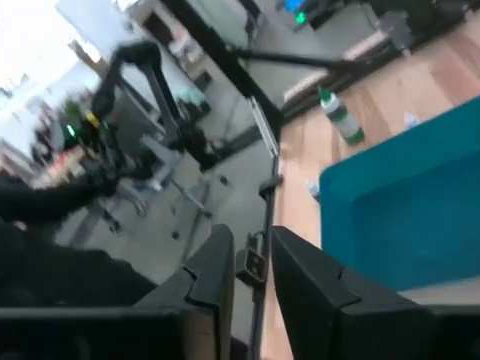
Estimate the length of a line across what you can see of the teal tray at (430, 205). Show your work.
True size ~ 18.8 cm
Edges: (422, 124), (453, 279)
Size in pixels = sqrt((453 - 422)**2 + (279 - 124)**2) = 158 px
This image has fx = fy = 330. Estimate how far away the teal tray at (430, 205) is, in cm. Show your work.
Distance from the camera = focal length * true size / size in pixels = 330 * 18.8 / 158 = 39.3 cm
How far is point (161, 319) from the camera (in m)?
0.035
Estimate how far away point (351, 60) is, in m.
0.716
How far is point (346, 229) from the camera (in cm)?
45.4
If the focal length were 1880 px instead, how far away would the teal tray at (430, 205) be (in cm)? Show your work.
Distance from the camera = focal length * true size / size in pixels = 1880 * 18.8 / 158 = 223.7 cm
